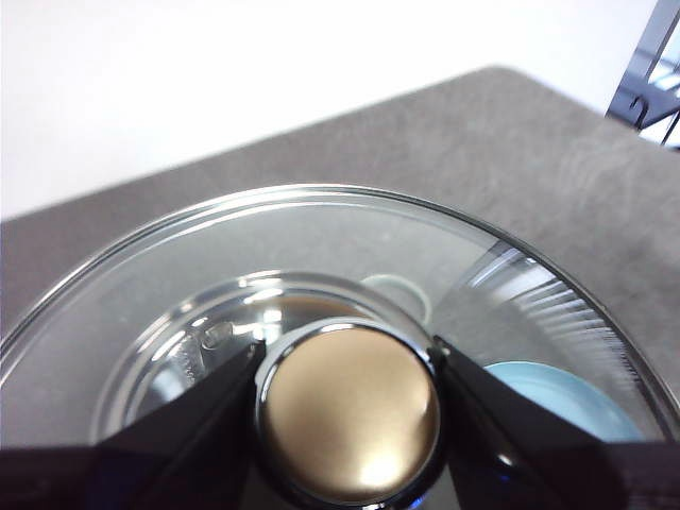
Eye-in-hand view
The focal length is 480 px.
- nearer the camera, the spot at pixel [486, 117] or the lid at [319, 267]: The lid at [319, 267].
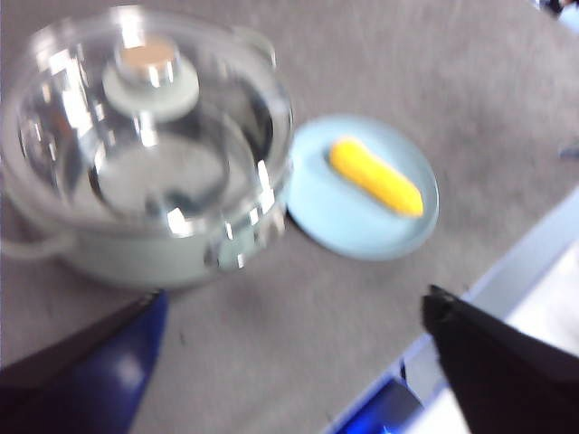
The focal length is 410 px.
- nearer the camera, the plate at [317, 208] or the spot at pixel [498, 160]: The plate at [317, 208].
